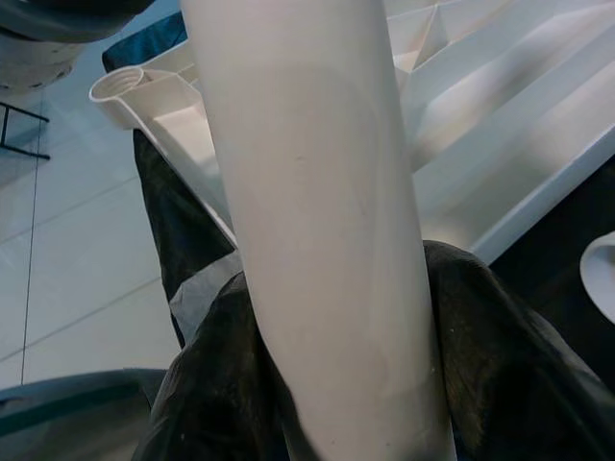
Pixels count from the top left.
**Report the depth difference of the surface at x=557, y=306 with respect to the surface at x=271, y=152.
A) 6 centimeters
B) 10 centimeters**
B

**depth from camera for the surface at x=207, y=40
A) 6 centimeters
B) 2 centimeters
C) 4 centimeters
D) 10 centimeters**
A

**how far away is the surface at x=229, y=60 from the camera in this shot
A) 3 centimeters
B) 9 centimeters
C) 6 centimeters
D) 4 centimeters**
C

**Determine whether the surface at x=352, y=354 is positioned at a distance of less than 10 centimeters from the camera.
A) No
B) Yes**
B

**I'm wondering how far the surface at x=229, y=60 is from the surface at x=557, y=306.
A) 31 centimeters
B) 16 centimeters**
B

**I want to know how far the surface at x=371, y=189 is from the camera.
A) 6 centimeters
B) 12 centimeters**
A

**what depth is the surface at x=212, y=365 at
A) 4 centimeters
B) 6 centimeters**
B

